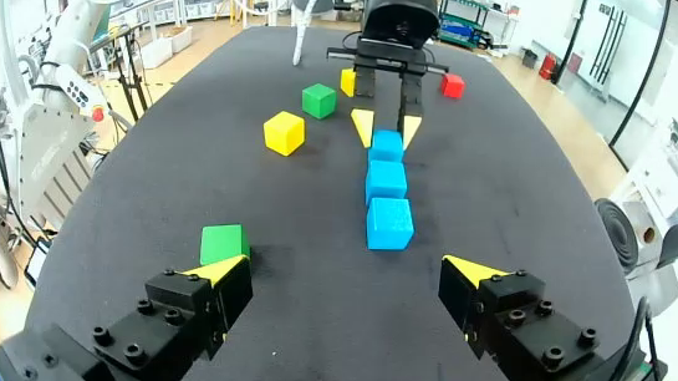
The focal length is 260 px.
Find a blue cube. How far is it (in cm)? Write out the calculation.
Location: (390, 223)
Edges: (390, 198), (390, 249)
Apparent span = 249 - 198 = 51 px
Physical span ~ 4.0 cm
Distance from the camera = focal length * physical span / apparent span = 260 * 4.0 / 51 = 20.4 cm
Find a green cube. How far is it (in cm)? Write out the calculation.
Location: (317, 96)
Edges: (302, 101), (336, 101)
Apparent span = 336 - 302 = 34 px
Physical span ~ 4.1 cm
Distance from the camera = focal length * physical span / apparent span = 260 * 4.1 / 34 = 31.4 cm
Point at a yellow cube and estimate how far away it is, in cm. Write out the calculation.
Location: (285, 130)
Edges: (264, 133), (304, 133)
Apparent span = 304 - 264 = 40 px
Physical span ~ 4.1 cm
Distance from the camera = focal length * physical span / apparent span = 260 * 4.1 / 40 = 26.6 cm
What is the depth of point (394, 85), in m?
0.41
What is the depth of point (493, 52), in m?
3.52
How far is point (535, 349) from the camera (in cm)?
3.8
